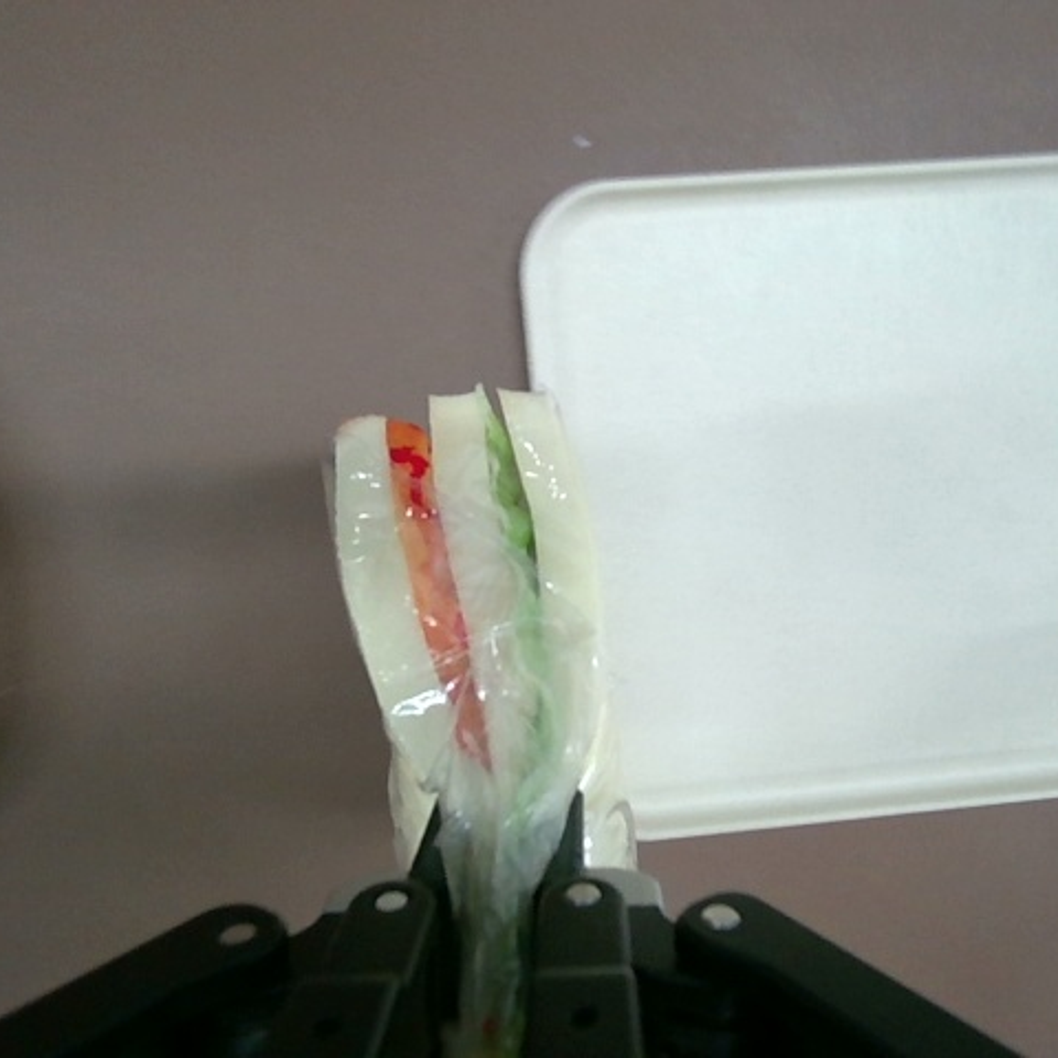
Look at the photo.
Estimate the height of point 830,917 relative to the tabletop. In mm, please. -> 0 millimetres
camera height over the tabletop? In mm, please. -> 343 millimetres
